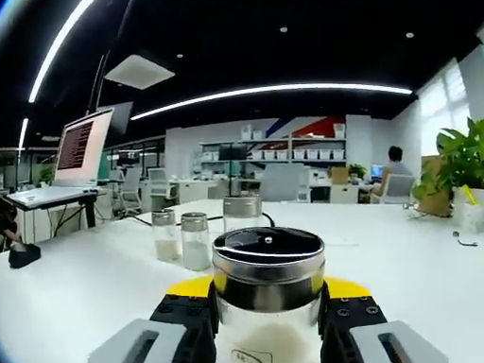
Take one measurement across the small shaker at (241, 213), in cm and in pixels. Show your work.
Actual span ≈ 5.2 cm
Opposite edges: (223, 214), (261, 212)
Span in pixels = √((261 − 223)² + (214 − 212)²) = 38 px
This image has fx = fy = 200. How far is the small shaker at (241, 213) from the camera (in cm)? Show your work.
Depth = focal length × actual span ÷ span in pixels = 200 × 5.2 ÷ 38 = 27.4 cm
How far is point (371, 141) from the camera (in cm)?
452.0
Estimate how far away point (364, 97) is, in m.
3.970
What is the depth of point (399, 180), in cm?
197.8
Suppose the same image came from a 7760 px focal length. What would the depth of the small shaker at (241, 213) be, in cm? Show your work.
Depth = focal length × actual span ÷ span in pixels = 7760 × 5.2 ÷ 38 = 1061.9 cm
